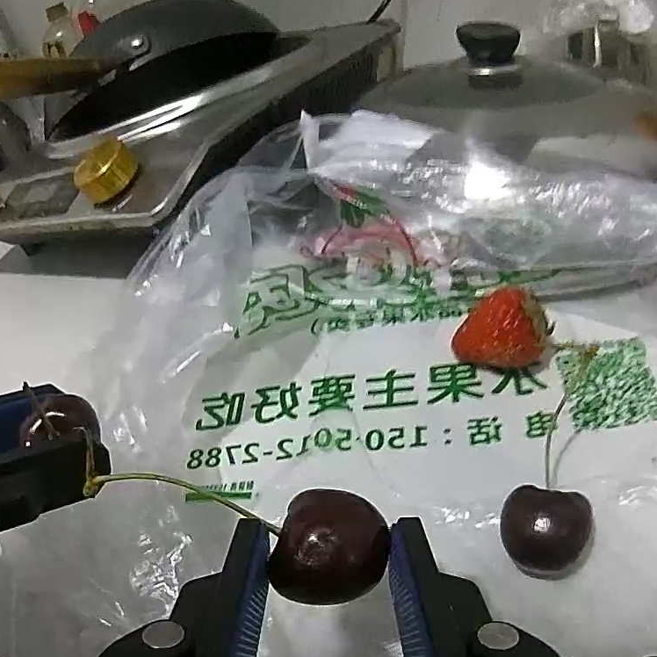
The strawberry at (501, 325) — how wide is it in reality (cm)? Return JSON.
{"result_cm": 3.5}
Which of the strawberry at (501, 325) and the loose cherry at (545, 529) is at the greater distance from the camera? Return JSON.
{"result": "strawberry"}
